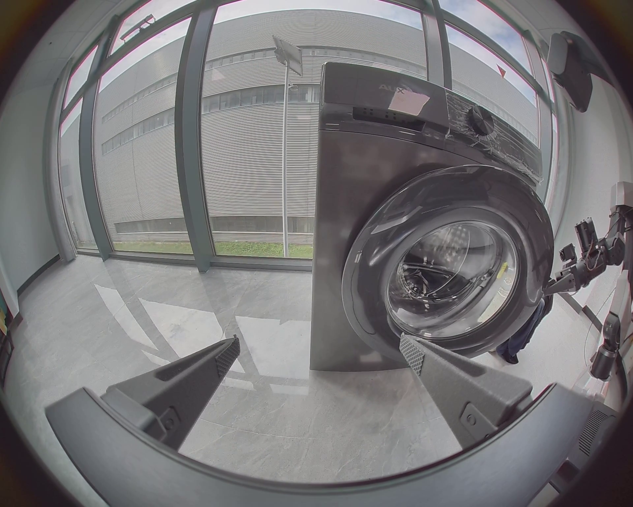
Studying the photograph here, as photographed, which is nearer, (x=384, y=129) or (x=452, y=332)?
(x=384, y=129)

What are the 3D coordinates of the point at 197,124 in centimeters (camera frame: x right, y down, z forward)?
(-73.2, -79.3, 77.0)

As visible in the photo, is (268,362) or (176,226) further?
(176,226)

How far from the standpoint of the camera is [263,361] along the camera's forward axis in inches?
23.11

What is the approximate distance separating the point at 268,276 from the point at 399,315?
86.9 centimetres

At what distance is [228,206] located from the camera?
3.403ft

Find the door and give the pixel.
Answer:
(455, 270)

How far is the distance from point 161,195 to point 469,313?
1780 mm

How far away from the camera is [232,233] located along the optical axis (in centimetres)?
112.7

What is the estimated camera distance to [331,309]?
394mm

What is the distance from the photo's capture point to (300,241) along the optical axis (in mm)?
1148

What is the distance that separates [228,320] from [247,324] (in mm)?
107

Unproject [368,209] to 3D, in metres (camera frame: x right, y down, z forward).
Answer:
(0.091, -0.076, 0.287)

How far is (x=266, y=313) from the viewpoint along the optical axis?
0.81 meters

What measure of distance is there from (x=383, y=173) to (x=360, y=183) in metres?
0.04

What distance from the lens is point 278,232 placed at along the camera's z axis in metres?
1.12

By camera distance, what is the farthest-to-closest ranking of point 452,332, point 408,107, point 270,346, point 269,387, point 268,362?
point 270,346 > point 268,362 > point 269,387 > point 452,332 > point 408,107

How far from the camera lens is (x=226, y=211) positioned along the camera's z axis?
1.05 m
